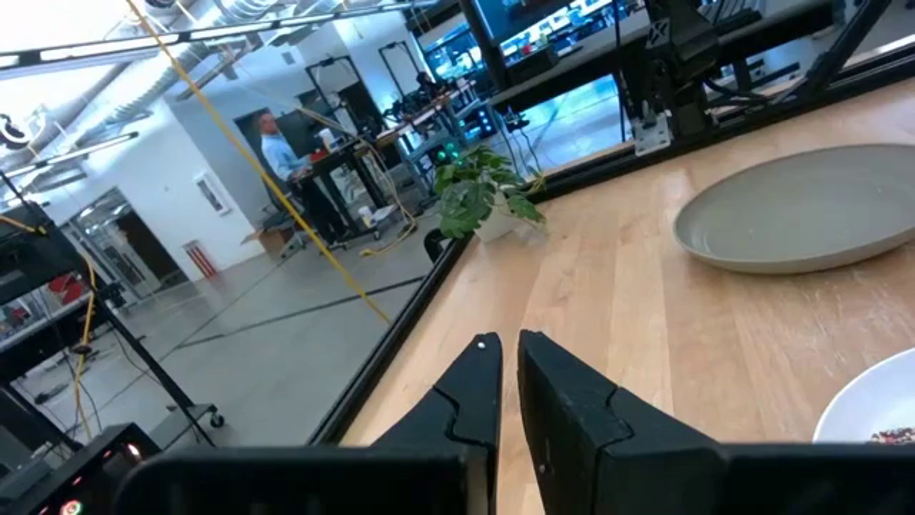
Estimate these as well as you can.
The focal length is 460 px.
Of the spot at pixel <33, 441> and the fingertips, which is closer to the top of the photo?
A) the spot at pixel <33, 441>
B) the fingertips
B
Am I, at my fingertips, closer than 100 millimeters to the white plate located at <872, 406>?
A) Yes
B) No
B
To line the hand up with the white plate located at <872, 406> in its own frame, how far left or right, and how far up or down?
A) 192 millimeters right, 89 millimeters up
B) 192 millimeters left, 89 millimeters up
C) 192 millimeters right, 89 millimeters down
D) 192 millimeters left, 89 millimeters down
C
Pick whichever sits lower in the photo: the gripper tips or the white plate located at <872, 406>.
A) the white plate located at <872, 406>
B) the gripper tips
A
